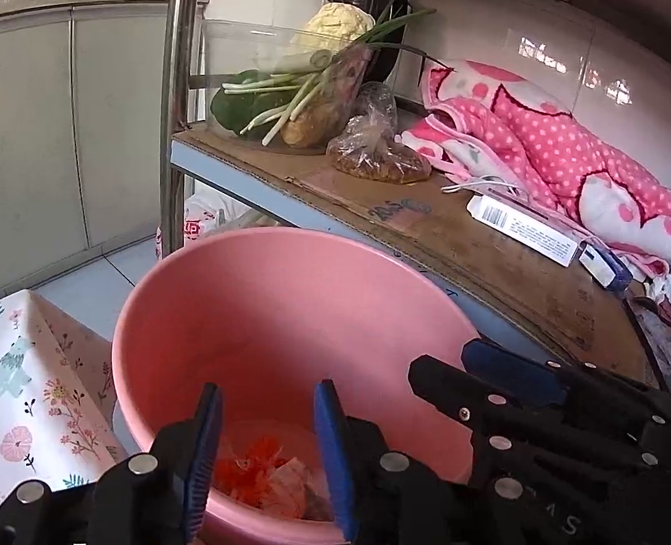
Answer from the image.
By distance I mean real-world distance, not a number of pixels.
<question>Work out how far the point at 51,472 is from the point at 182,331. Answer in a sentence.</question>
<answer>It's about 5.5 in.</answer>
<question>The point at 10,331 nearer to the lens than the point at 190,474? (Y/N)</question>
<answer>N.</answer>
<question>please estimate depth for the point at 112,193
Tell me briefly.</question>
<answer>34.9 in, roughly.</answer>
